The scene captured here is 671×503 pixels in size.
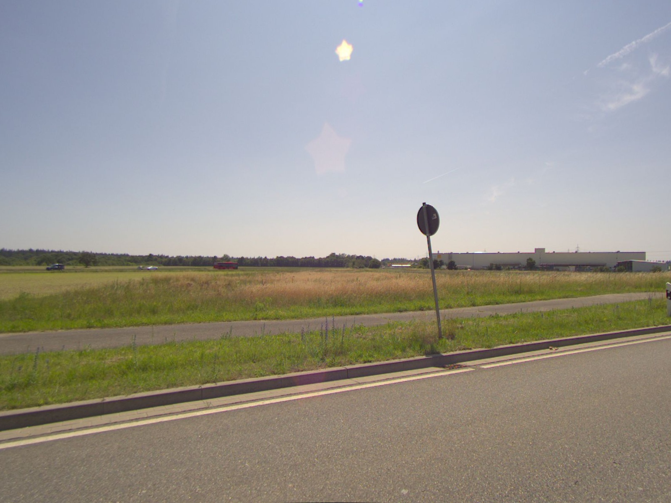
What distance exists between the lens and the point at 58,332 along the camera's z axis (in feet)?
27.7

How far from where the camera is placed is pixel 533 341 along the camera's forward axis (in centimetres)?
796

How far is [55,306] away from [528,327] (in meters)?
12.0

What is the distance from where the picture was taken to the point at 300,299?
15104 mm

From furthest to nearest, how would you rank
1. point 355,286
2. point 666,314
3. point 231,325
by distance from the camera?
1. point 355,286
2. point 666,314
3. point 231,325

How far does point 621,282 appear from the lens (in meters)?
29.9

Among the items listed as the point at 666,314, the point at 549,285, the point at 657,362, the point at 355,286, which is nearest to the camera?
the point at 657,362

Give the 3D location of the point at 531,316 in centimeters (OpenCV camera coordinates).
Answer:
(491, 157, 1036)

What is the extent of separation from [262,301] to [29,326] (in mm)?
6451

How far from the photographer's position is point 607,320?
33.5 feet

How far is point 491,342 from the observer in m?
7.49

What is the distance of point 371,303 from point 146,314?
7.34 metres

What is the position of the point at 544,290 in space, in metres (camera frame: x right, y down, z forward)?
(11.05, 1.99, 21.76)

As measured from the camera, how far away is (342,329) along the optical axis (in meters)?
8.62

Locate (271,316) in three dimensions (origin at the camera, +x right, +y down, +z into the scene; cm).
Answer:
(-183, 178, 1181)

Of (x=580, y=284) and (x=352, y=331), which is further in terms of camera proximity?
(x=580, y=284)

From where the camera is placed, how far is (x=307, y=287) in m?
16.2

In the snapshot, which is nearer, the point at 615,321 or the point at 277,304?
the point at 615,321

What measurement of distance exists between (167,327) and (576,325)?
9.43m

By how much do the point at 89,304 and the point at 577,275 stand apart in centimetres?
2835

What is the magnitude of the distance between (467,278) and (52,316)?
760 inches

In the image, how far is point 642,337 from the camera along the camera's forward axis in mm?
8784

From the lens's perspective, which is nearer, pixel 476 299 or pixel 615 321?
pixel 615 321
